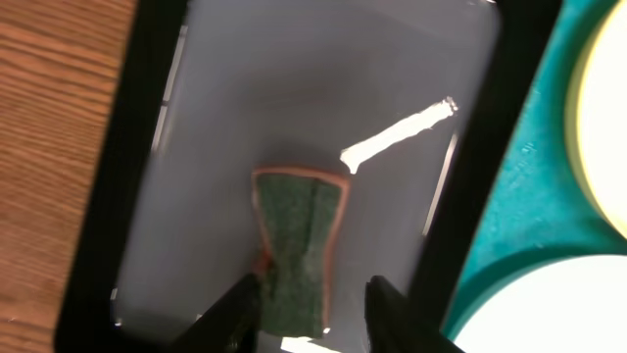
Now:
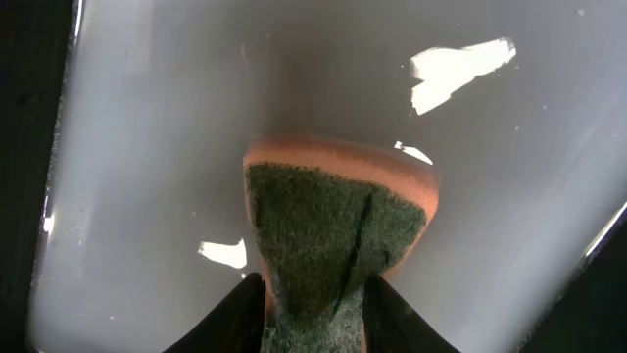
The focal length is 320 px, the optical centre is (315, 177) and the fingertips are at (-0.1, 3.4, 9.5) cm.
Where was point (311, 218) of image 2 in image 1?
[287, 196]
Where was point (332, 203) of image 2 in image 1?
[300, 189]
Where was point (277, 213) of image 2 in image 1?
[271, 194]
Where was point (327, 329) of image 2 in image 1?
[302, 263]
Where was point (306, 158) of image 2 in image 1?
[284, 170]
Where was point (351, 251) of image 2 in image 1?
[309, 212]
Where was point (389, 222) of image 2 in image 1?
[327, 196]
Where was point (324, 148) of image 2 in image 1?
[293, 166]
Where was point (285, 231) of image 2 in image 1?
[275, 204]
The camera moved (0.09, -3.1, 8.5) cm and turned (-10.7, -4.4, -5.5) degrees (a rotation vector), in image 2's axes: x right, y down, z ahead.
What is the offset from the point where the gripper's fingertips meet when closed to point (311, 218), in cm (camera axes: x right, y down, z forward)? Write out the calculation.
Same point in image 1: (287, 196)
Lens distortion: small
Corrected for the turn = (287, 196) rotated by (10.7, 4.4, 5.5) degrees = (313, 134)
Disparity in y = 134 - 218 = -84 px
Pixels from centre = 134 - 177 = -43 px
Depth = (focal length * move down - pixels from centre * move ahead) / disparity = (320 * (-3.1) - (-43) * 8.5) / (-84) = (-992 - (-365.5)) / (-84) = -626.5 / (-84) = 7.5 cm
Right of the camera = (x - centre x) * depth / focal length = (311 - 315) * 7.5 / 320 = -0.1 cm
Down from the camera = (y - centre y) * depth / focal length = (218 - 177) * 7.5 / 320 = 1.0 cm
From the fingertips = (right, down, depth) - fingertips = (-0.1, 1.0, 7.5) - (-0.1, 3.4, 9.5) = (0.0, -2.4, -2.0) cm
Would closing now pinch that exact spot? no
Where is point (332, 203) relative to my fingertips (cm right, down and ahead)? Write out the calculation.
Same point in image 1: (300, 189)
Lens distortion: small
Corrected for the turn = (300, 189) rotated by (10.7, 4.4, 5.5) degrees = (326, 129)
Disparity in y = 129 - 203 = -74 px
Pixels from centre = 129 - 177 = -48 px
Depth = (focal length * move down - pixels from centre * move ahead) / disparity = (320 * (-3.1) - (-48) * 8.5) / (-74) = (-992 - (-408)) / (-74) = -584 / (-74) = 7.9 cm
Right of the camera = (x - centre x) * depth / focal length = (332 - 315) * 7.9 / 320 = 0.4 cm
Down from the camera = (y - centre y) * depth / focal length = (203 - 177) * 7.9 / 320 = 0.6 cm
From the fingertips = (right, down, depth) - fingertips = (0.4, 0.6, 7.9) - (-0.1, 3.4, 9.5) = (0.5, -2.8, -1.6) cm
Would closing now pinch that exact spot? no
